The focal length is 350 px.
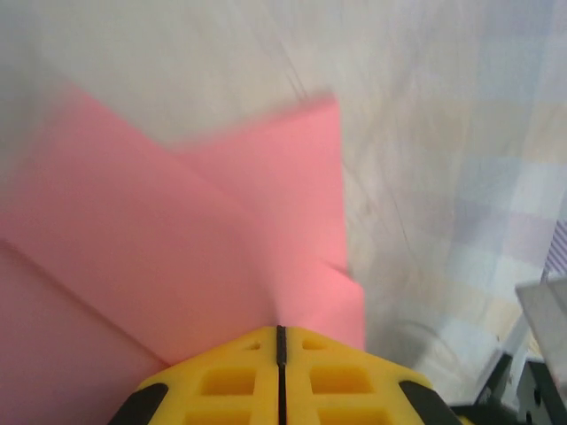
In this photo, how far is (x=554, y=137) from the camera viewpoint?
306mm

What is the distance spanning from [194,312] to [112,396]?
2.1cm

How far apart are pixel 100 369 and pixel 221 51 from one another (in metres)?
0.061

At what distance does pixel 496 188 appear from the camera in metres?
0.215

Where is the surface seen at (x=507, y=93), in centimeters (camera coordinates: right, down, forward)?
(12.2, -6.4, 18.4)

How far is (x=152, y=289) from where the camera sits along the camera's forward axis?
65mm

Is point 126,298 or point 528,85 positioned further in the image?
point 528,85

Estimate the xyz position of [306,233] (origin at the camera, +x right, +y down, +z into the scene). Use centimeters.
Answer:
(0.7, 0.5, 9.3)

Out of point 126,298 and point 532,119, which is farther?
point 532,119

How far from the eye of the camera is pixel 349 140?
9.6 centimetres

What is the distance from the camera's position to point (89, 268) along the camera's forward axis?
0.184 feet

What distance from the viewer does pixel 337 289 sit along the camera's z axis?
11.2cm

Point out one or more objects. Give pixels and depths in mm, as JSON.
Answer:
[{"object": "layered pink paper", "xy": [195, 238], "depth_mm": 69}]

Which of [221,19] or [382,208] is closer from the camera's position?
[221,19]

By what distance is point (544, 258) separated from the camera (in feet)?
1.559

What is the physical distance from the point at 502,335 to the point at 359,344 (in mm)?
344

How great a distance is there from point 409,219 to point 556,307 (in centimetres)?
5.3

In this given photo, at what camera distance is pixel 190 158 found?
0.210 feet
